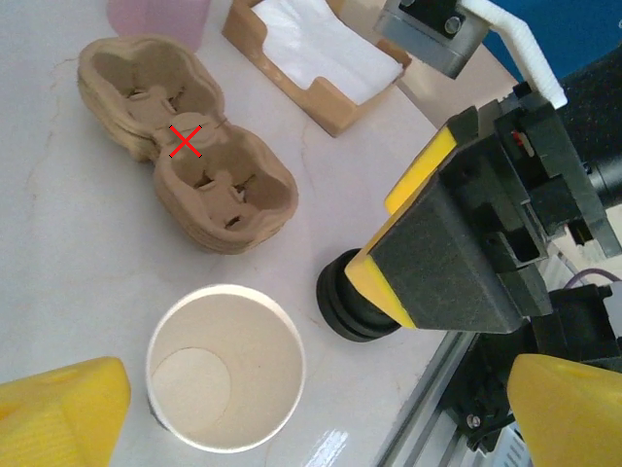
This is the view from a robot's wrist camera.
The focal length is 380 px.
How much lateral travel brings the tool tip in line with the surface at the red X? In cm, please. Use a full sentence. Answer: Measured sideways from the fingers, the position of the surface at the red X is 10.6 centimetres to the left.
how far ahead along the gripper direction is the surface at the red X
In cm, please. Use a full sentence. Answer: The approach-axis offset between the TCP and the surface at the red X is 24.2 centimetres.
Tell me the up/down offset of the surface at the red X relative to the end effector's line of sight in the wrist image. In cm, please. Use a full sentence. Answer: In end-effector coordinates, the vertical delta from the gripper's pointing axis to the surface at the red X is 0.5 centimetres up.
